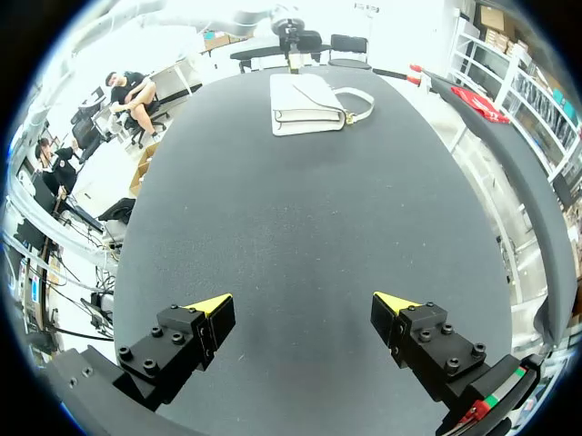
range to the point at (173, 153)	33.2 centimetres
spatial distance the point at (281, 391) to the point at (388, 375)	12.5 centimetres
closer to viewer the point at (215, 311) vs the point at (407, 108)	The point at (215, 311)
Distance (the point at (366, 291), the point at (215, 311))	17.3 centimetres
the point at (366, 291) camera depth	20.7 centimetres
